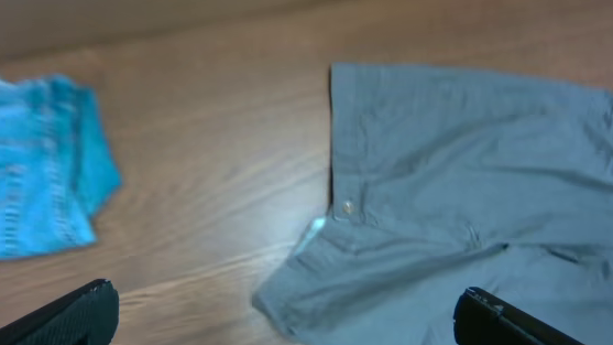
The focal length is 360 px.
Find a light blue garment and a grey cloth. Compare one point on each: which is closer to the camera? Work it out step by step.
Light blue garment: at (29, 178), depth: about 43.0 cm
Grey cloth: at (486, 159), depth: about 55.1 cm
Compare the depths: 43.0 < 55.1
Answer: light blue garment
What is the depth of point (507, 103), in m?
0.590
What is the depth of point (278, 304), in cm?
45.6
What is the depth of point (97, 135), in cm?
49.2
